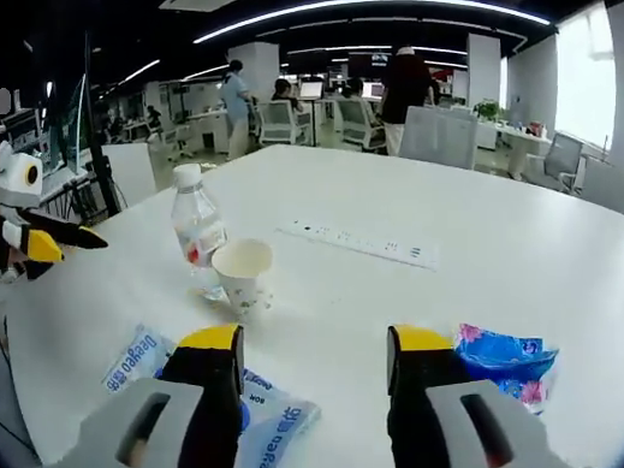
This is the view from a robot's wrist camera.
Looking through the camera, the spot at pixel (147,247) is about 0.42 meters away.
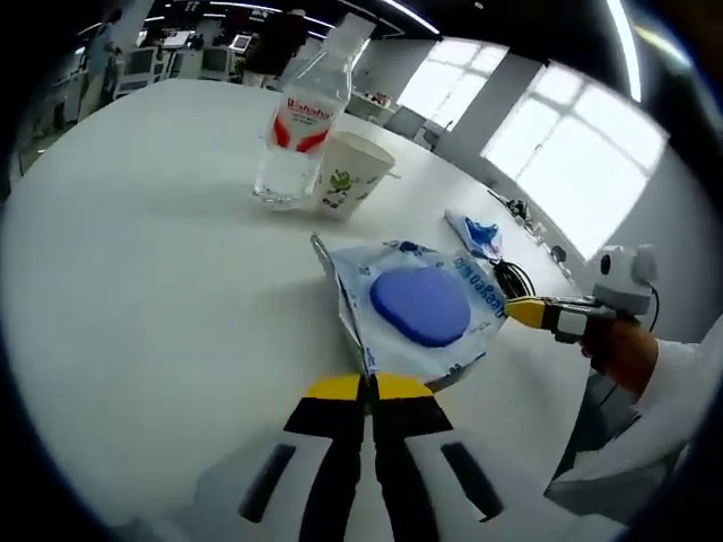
Looking through the camera, the spot at pixel (517,247) is about 0.64 meters away.
